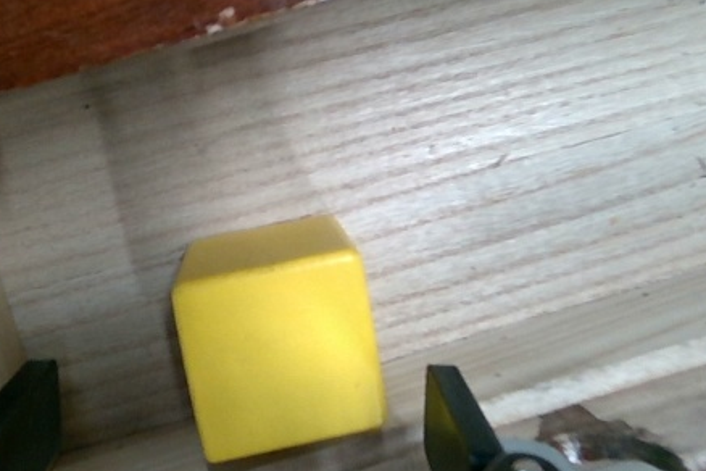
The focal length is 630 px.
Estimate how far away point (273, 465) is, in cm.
17.8
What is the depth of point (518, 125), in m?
0.211
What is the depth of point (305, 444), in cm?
17.8
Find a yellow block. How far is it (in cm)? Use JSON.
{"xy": [273, 304], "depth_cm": 16.4}
